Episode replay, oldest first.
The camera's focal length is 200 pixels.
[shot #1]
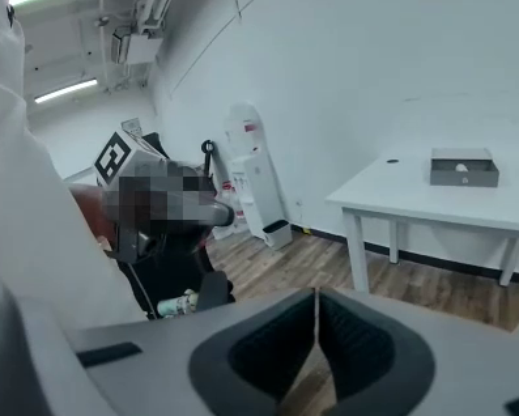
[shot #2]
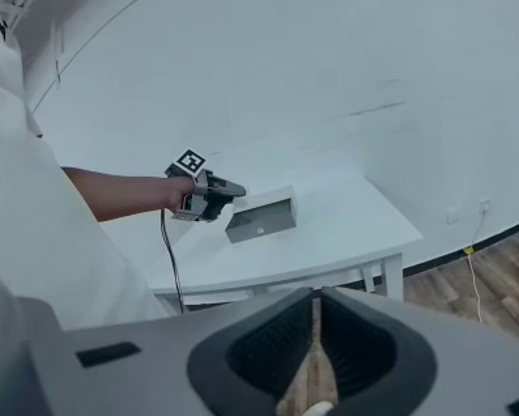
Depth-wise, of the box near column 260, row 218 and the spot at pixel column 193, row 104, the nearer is the box near column 260, row 218.
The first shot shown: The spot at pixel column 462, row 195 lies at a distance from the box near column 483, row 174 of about 10.7 cm.
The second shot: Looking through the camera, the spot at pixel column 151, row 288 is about 61.4 cm away.
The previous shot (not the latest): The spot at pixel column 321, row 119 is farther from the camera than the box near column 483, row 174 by 80.5 cm.
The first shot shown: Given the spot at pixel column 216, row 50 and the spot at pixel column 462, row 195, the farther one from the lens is the spot at pixel column 216, row 50.
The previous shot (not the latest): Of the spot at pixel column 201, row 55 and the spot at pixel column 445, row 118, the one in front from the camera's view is the spot at pixel column 445, row 118.
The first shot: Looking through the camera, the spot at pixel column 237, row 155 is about 174.1 cm away.
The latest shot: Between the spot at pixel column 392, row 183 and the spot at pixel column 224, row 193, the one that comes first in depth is the spot at pixel column 224, row 193.
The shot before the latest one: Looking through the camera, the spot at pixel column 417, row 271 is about 95.0 cm away.
